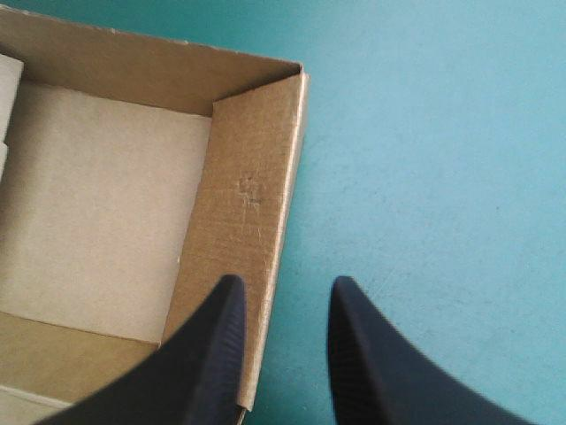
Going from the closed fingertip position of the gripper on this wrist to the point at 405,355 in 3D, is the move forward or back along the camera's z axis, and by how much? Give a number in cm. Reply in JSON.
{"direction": "back", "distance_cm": 4.1}

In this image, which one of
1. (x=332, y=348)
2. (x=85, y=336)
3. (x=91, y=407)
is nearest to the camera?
(x=91, y=407)

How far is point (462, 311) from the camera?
321 mm

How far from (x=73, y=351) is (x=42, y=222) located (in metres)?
0.107

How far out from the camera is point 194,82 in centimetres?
28.7

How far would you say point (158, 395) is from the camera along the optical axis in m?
0.066

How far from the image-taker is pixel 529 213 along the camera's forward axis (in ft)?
1.088

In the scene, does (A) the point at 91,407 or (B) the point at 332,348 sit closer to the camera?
(A) the point at 91,407

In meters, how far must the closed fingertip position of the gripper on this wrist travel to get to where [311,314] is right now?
0.212

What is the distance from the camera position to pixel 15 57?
305mm

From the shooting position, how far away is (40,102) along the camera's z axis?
0.357 meters

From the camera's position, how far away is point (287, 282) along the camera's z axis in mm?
330

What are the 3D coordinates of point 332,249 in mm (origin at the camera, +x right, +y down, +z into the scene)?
(38, 44, 333)

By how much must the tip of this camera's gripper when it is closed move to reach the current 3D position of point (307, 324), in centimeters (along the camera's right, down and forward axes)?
(1.7, 6.6, 20.2)

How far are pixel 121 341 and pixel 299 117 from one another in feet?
0.694

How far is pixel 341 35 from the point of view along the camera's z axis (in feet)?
1.185

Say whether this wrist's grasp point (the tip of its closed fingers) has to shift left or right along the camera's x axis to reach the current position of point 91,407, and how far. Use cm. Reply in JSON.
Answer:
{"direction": "left", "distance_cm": 2.8}

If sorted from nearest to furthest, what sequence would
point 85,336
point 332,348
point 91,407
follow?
1. point 91,407
2. point 332,348
3. point 85,336

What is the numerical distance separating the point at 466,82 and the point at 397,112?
0.197ft

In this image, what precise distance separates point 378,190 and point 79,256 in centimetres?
23.5

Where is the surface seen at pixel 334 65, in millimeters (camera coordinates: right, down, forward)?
(43, -103, 357)

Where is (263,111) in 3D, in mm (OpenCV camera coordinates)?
(-11, -48, 258)

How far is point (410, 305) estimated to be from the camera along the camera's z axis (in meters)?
0.323

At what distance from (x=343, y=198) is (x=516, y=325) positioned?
153 millimetres

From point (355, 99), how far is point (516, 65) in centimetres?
13.1

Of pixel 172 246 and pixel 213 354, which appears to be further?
pixel 172 246
